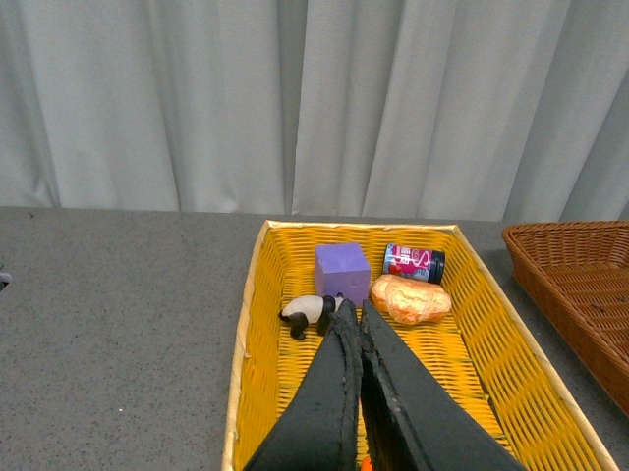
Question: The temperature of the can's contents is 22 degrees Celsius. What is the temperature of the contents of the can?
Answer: The contents of the can are at 22 degrees Celsius.

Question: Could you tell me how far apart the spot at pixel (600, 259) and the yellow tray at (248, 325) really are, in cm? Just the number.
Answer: 56.4

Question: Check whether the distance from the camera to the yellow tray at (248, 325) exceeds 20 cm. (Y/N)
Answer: Y

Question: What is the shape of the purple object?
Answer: A cube-like block.

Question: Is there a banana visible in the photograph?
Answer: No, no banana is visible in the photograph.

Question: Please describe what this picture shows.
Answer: A dark gripper reaches over a yellow tray on a grey surface, with a purple block, a can, a bread-like item and a small black-and-white object inside the tray, a brown basket to the right and a pale curtain behind.

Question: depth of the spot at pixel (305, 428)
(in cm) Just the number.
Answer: 6.0

